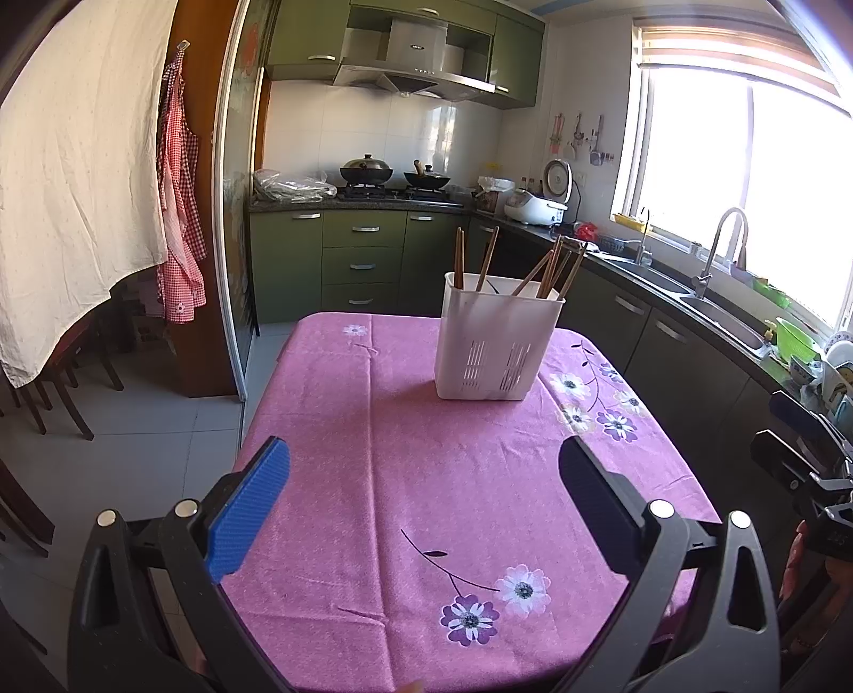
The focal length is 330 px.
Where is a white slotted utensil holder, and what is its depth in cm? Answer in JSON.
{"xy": [493, 347], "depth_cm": 39.6}
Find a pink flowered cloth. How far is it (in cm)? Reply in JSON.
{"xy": [453, 480], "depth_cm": 32.6}
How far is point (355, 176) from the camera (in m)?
1.71
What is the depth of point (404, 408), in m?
0.42
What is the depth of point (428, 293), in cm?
208.6
